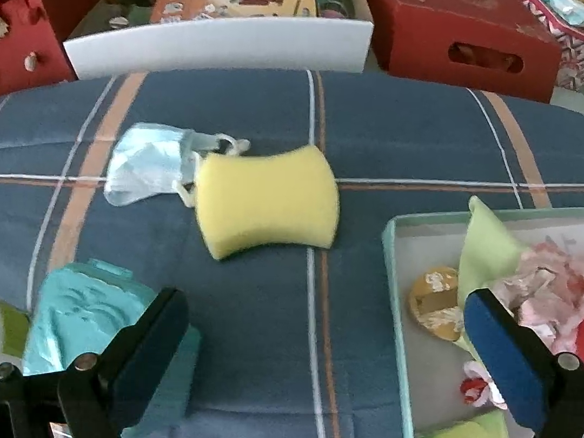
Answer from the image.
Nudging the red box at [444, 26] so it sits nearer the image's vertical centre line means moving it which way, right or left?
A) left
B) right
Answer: A) left
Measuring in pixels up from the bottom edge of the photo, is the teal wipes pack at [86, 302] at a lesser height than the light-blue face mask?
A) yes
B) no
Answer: A) yes
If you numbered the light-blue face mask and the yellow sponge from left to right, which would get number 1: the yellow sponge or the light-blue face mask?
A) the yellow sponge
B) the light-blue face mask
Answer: B) the light-blue face mask
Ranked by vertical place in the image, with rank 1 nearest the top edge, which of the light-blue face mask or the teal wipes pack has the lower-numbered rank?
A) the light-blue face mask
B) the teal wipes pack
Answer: A) the light-blue face mask
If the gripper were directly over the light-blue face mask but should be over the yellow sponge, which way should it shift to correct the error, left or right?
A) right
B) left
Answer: A) right
